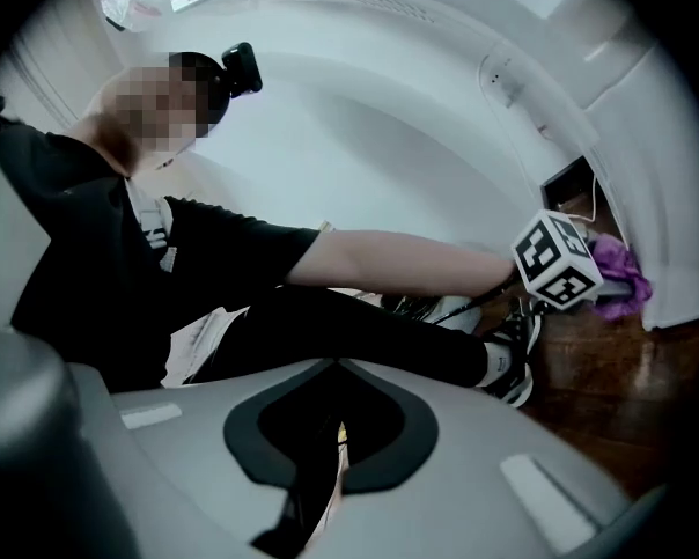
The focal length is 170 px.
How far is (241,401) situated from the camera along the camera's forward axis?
0.055 m

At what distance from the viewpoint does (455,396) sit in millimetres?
61

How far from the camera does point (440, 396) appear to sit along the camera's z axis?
63 millimetres

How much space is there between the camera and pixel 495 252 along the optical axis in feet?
1.374

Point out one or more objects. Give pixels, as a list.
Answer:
- cloth (616, 277)
